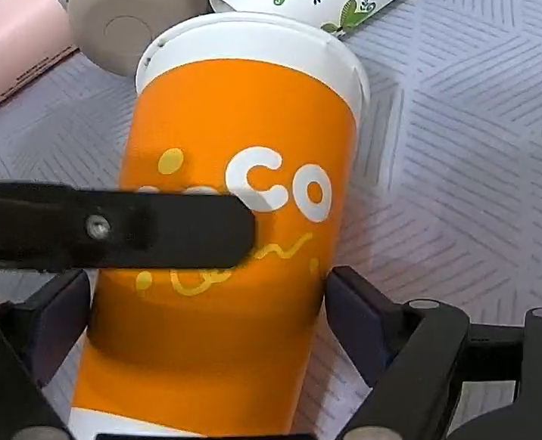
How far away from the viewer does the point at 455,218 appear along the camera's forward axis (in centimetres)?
19.5

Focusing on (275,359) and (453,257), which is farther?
(453,257)

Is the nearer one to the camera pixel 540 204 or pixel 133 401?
pixel 133 401

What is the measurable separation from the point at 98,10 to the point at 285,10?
10.2 centimetres

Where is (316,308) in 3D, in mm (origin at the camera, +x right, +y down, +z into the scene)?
(12, 22, 143)

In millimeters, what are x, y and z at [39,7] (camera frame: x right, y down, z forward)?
(-147, -135, 323)

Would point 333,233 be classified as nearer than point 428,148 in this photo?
Yes

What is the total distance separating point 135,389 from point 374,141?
147 mm

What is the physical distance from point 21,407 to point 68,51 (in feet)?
1.105

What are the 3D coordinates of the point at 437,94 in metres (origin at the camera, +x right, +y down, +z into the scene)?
(0.072, -0.052, 0.231)

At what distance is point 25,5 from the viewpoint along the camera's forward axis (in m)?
0.322

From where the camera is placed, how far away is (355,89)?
0.520ft

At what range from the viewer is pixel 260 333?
12.9 centimetres

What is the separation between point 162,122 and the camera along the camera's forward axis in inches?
5.61

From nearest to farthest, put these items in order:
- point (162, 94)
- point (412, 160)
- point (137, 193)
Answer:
point (137, 193)
point (162, 94)
point (412, 160)

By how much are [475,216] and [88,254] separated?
0.444ft

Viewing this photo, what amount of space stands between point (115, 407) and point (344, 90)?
10.2 centimetres

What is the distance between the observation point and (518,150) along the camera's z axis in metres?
0.201

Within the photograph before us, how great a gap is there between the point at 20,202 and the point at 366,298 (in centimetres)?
7.2

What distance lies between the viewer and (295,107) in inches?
5.54

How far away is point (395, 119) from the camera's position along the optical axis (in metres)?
0.231

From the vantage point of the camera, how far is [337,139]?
149 millimetres

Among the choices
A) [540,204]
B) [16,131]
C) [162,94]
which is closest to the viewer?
[162,94]
